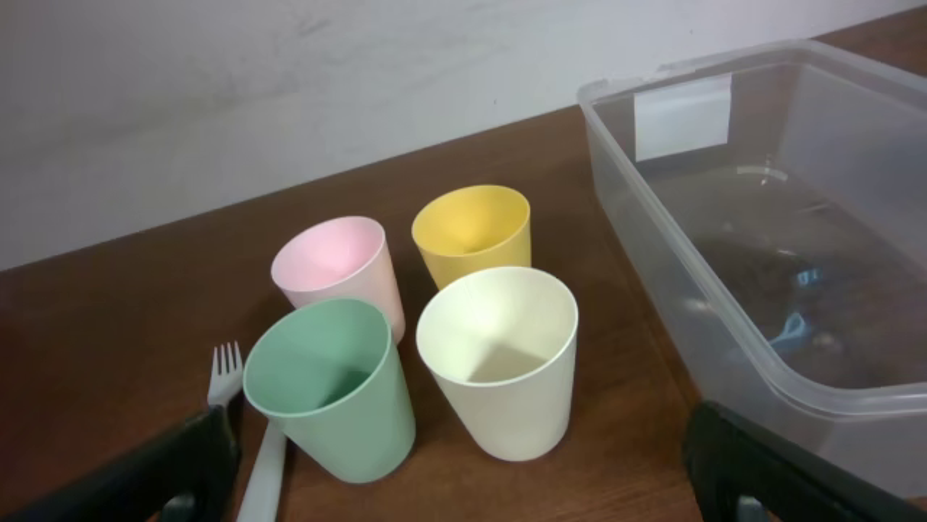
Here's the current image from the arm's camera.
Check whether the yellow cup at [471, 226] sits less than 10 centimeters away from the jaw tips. No
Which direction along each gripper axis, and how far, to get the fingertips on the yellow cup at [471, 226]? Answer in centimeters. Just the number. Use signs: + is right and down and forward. (0.4, 5.4, 24.3)
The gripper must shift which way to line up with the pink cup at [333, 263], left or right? left
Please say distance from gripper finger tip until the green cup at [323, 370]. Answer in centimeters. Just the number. 21.0
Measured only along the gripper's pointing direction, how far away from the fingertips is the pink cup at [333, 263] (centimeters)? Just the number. 23.5
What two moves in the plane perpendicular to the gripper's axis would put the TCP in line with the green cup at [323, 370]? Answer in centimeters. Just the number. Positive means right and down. (-8.6, 11.2)
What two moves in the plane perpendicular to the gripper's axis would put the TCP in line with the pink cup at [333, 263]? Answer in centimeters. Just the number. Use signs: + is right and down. (-9.6, 7.8)
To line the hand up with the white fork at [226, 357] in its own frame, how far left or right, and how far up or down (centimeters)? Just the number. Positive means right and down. (-19.3, 16.2)
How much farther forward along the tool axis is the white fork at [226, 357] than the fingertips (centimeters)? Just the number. 23.3
